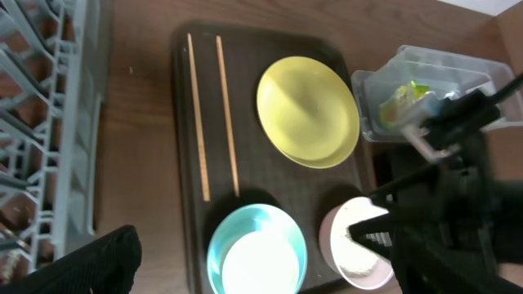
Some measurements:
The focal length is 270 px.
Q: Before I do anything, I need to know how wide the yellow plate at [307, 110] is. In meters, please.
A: 0.186 metres.
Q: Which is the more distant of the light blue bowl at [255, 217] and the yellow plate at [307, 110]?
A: The yellow plate.
